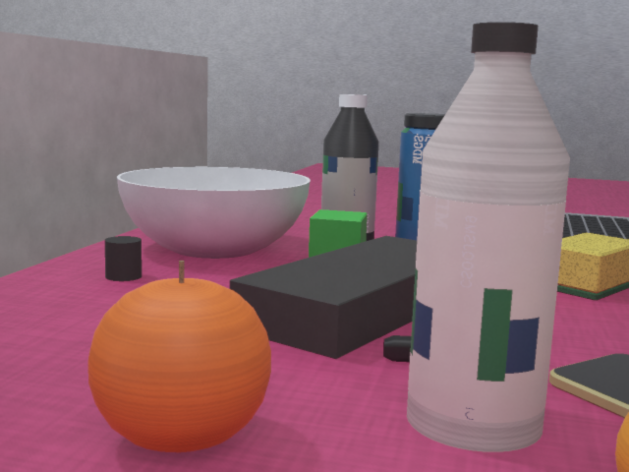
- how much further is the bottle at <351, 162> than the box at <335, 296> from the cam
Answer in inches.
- 12.0 in
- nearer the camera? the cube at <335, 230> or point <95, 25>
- The cube at <335, 230>
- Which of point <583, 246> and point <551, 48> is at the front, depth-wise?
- Point <583, 246>
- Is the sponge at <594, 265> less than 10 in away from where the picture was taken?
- Nope
